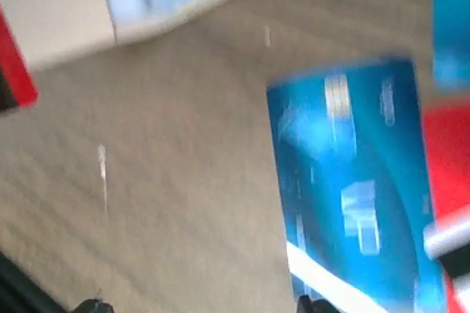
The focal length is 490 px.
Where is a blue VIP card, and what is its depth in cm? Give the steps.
Location: (345, 122)
Edges: (282, 205), (428, 185)
Apparent span = √((428 - 282)² + (205 - 185)²) = 147 px
Real span ≈ 5.2 cm
Depth = focal length × real span / apparent span = 490 × 5.2 / 147 = 17.3 cm
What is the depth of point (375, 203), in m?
0.168
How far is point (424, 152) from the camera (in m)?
0.158
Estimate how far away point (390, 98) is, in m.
0.163
